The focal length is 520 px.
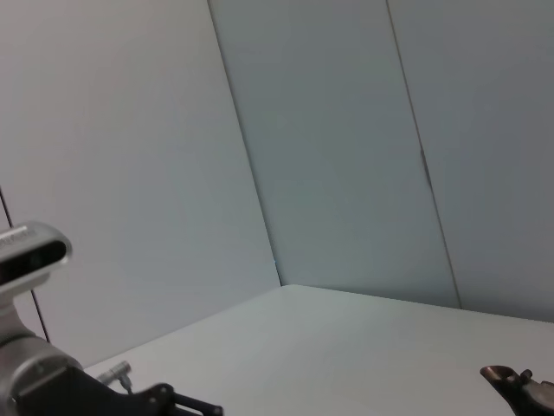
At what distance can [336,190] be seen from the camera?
0.809 metres

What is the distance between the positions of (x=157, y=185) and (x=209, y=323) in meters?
0.246

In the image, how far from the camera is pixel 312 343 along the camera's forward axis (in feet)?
2.162

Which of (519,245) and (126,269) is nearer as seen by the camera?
(519,245)

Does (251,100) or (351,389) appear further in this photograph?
(251,100)

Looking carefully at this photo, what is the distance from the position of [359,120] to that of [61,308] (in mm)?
520

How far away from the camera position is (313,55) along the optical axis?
765 mm

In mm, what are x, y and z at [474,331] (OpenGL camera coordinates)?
(209, -133, -577)

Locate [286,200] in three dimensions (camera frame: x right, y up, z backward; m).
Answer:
(0.006, 0.015, -0.919)

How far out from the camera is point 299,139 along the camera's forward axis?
84.4cm

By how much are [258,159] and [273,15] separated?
0.832 ft

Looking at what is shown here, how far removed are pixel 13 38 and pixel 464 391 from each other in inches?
29.57

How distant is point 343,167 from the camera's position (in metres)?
0.782

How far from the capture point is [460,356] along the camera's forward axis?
52.6 cm

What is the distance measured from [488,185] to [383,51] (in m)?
0.213

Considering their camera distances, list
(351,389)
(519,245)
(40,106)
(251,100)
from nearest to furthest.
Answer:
1. (351,389)
2. (519,245)
3. (40,106)
4. (251,100)

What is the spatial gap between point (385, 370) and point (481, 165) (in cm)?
25.4

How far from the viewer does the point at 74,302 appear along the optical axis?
2.632 ft

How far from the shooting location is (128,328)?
841 millimetres

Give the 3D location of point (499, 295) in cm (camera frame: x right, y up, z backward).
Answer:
(25.9, -10.4, -63.4)

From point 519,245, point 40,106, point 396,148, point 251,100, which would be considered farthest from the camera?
point 251,100

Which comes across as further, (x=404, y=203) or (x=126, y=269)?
(x=126, y=269)

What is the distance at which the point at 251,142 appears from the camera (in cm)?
95.4
